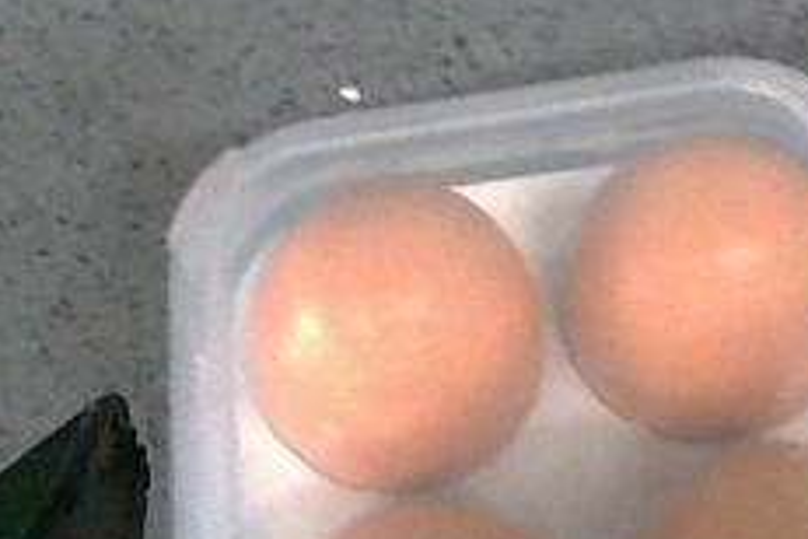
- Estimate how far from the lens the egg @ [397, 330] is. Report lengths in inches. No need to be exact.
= 7
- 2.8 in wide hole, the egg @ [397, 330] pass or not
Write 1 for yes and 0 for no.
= 1
